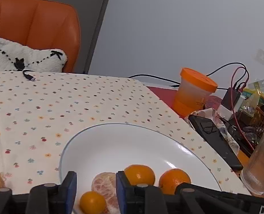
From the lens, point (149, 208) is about 8.0 cm away.
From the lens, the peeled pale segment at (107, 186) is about 20.2 cm away.
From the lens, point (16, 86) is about 36.3 cm away.
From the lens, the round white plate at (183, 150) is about 30.1 cm away.
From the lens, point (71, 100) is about 38.9 cm away.
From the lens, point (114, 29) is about 156.4 cm away.
